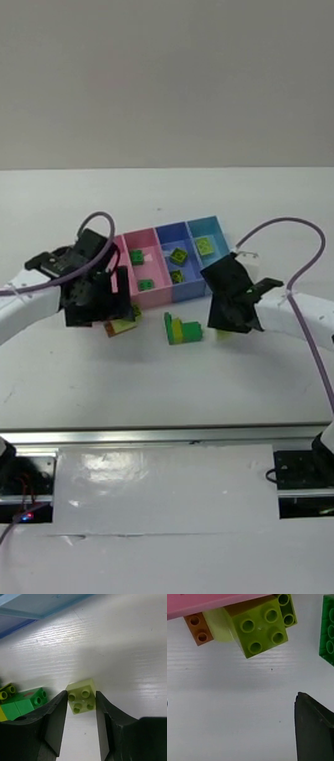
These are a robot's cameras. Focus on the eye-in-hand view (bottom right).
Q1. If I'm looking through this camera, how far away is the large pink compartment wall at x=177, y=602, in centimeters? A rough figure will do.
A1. It's about 14 cm away.

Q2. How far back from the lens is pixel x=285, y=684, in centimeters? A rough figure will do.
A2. That's 26 cm.

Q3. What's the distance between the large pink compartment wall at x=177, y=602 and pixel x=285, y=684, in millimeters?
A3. They're about 159 mm apart.

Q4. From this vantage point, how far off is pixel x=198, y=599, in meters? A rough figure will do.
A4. Close to 0.14 m.

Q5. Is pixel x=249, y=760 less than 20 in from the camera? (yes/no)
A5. Yes.

